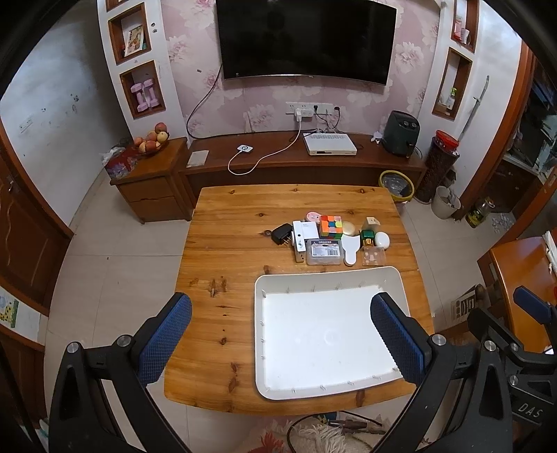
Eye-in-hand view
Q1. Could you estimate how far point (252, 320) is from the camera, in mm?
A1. roughly 438 millimeters

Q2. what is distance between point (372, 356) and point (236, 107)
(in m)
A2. roughly 1.519 meters

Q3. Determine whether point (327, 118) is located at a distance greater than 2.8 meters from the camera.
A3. no

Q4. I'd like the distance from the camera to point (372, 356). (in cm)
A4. roughly 37.9 centimeters

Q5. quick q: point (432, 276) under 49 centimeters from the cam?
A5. no

